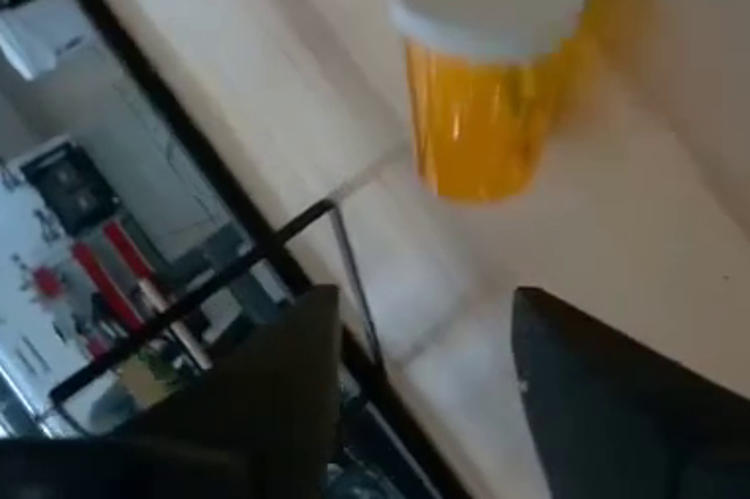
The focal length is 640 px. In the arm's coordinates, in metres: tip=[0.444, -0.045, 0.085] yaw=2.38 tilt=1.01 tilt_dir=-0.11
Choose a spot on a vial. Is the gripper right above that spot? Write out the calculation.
Vial: at (494, 54)
Where the gripper would land: (732, 102)
Gap right in the image ≈ -0.038 m
Gap up in the image ≈ 0.009 m
Image right, in the arm's axes = (cos(yaw), sin(yaw)) = (cos(2.38), sin(2.38)) = (-0.724, 0.690)
Image up, in the arm's axes = (-sin(yaw), cos(yaw)) = (-0.690, -0.724)
Move = gap right × image right + gap up × image up = -0.038 × (-0.724, 0.690) + 0.009 × (-0.690, -0.724) = (0.021, -0.033) m
Target = tip + move = (0.444, -0.045) + (0.021, -0.033) = (0.465, -0.078) m
Length of the move = √(0.021² + (-0.033)²) = 0.039 m
Lined up (within 0.02 m)? 0.039 ≥ 0.02, so no
